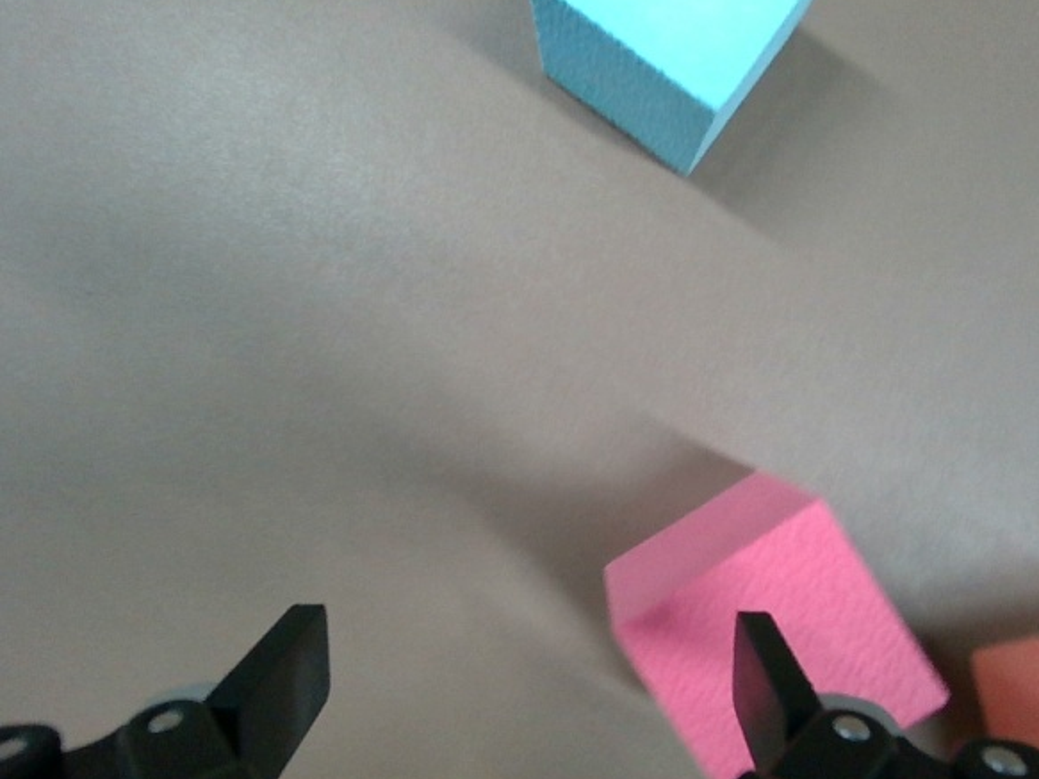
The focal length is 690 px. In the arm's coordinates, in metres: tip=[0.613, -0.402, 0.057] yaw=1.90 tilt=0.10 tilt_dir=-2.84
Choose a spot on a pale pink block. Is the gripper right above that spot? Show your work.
Pale pink block: pixel (767, 546)
Spot straight below the gripper: (544, 574)
Offset right in the picture ≈ 0.057 m
Offset up in the picture ≈ 0.022 m
Picture right, in the arm's axes = (cos(yaw), sin(yaw)) = (cos(1.90), sin(1.90)) = (-0.323, 0.946)
Picture up, in the arm's axes = (-sin(yaw), cos(yaw)) = (-0.946, -0.323)
Move = offset right · picture right + offset up · picture up = 0.057 · (-0.323, 0.946) + 0.022 · (-0.946, -0.323) = (-0.039, 0.047) m
New position = tip + move = (0.613, -0.402) + (-0.039, 0.047) = (0.574, -0.355) m
Distance to move = √((-0.039)² + 0.047²) = 0.061 m
Lined up (within 0.02 m)? 0.061 ≥ 0.02, so no
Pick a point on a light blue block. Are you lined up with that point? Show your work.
Light blue block: pixel (660, 36)
Spot straight below the gripper: (544, 574)
Offset right in the picture ≈ 0.034 m
Offset up in the picture ≈ 0.146 m
Picture right, in the arm's axes = (cos(yaw), sin(yaw)) = (cos(1.90), sin(1.90)) = (-0.323, 0.946)
Picture up, in the arm's axes = (-sin(yaw), cos(yaw)) = (-0.946, -0.323)
Move = offset right · picture right + offset up · picture up = 0.034 · (-0.323, 0.946) + 0.146 · (-0.946, -0.323) = (-0.149, -0.015) m
New position = tip + move = (0.613, -0.402) + (-0.149, -0.015) = (0.464, -0.417) m
Distance to move = √((-0.149)² + (-0.015)²) = 0.150 m
Lined up (within 0.02 m)? 0.150 ≥ 0.02, so no
